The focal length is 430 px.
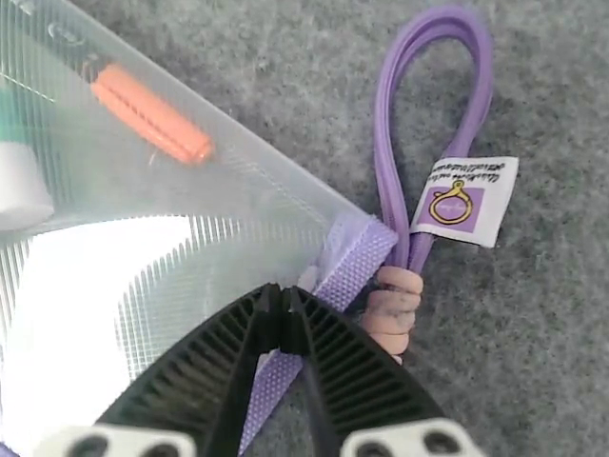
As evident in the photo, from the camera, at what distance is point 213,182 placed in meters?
0.159

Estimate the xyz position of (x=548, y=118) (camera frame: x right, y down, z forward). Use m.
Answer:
(0.088, -0.041, 0.161)

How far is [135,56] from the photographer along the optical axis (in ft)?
0.523

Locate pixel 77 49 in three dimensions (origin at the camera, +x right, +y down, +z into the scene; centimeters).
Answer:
(-8.9, -6.8, 16.3)

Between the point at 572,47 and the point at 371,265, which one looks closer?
the point at 371,265

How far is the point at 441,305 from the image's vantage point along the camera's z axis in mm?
149

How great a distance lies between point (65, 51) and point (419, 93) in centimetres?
13.5

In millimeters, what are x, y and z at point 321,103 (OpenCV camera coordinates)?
(3, -45, 154)

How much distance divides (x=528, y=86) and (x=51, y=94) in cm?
17.9

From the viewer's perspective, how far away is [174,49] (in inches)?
6.11

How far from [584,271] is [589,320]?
0.017 m

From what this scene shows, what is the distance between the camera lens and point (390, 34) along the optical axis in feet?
0.535

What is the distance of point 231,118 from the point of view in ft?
0.512

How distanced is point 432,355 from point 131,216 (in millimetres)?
118

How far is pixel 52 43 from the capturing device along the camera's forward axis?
16.3 cm

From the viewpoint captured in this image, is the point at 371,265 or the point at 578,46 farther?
the point at 578,46

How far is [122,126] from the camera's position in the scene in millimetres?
161

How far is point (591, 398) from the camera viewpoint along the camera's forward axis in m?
0.145

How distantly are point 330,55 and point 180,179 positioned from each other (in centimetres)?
7.1

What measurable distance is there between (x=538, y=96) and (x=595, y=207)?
4.6 centimetres
